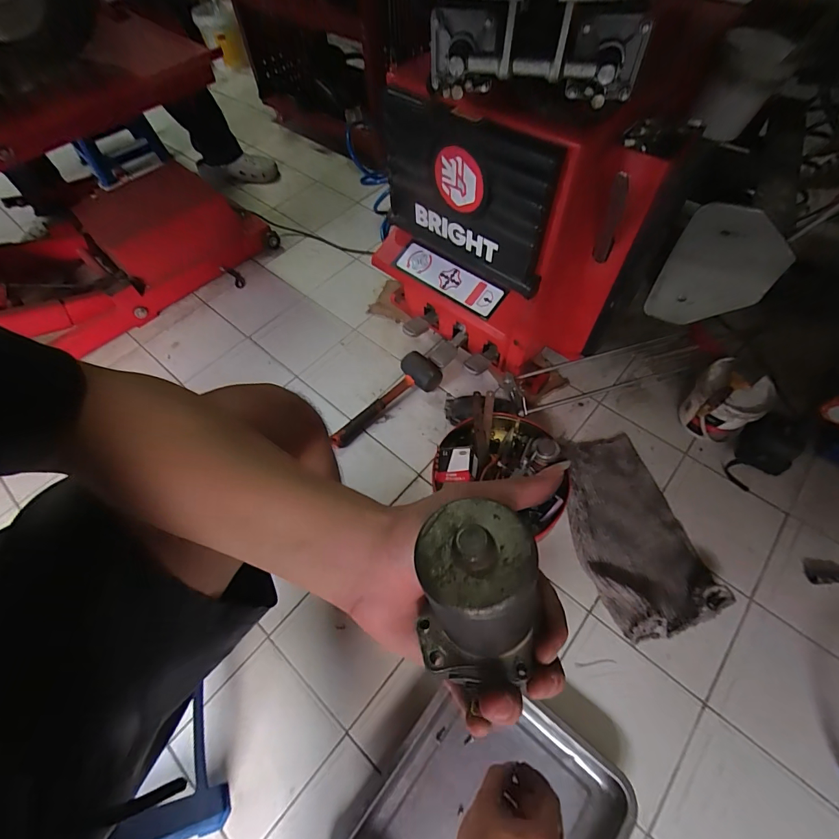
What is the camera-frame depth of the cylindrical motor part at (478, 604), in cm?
18.2
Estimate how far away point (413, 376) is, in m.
0.90
